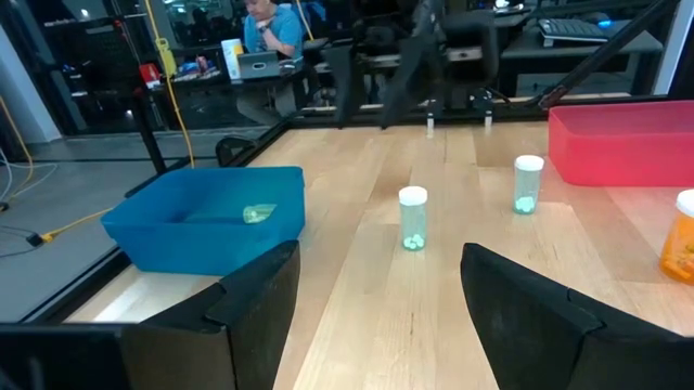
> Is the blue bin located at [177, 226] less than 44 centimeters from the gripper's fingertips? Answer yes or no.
Yes.
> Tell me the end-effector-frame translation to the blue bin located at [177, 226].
Left by 17.0 centimeters, down by 7.9 centimeters, forward by 19.5 centimeters.
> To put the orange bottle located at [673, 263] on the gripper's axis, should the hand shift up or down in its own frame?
Down.
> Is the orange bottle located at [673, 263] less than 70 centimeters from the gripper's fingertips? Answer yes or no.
Yes.
